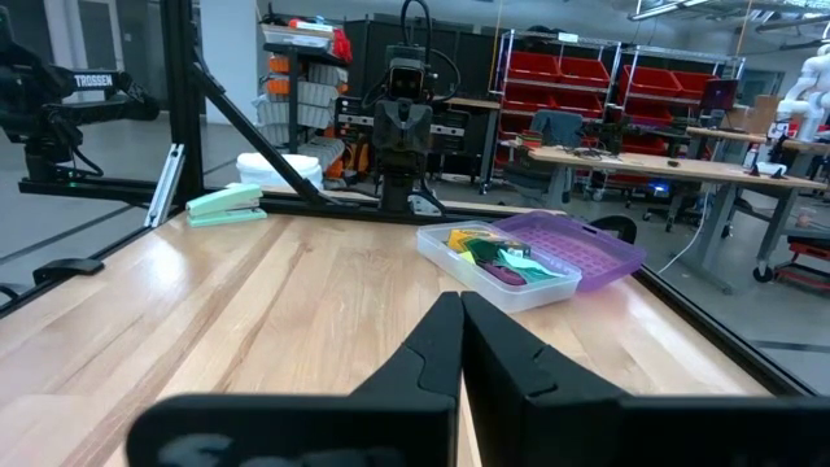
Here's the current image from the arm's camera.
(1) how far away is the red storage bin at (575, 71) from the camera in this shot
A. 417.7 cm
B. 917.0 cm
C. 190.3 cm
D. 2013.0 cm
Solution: A. 417.7 cm
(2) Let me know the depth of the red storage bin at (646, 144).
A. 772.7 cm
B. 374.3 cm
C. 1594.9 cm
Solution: B. 374.3 cm
